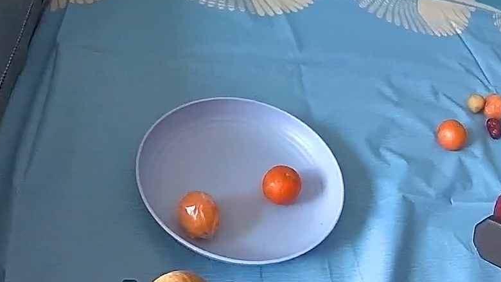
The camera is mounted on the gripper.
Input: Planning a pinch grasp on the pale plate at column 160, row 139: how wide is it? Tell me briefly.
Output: Close to 19.7 cm.
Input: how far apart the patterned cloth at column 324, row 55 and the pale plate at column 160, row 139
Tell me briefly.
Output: I'd say 28.0 cm.
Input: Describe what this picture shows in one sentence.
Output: A pale plate holding two round orange items sits on a blue cloth with pale fan-like patterns, with more small round items off to the right.
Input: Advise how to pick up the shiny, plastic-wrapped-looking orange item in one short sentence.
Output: Grip it gently around its sides, since its glossy surface may be slippery.
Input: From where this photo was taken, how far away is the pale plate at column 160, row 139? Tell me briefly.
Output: 46.2 cm, roughly.
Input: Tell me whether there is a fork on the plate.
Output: No, there isn't.
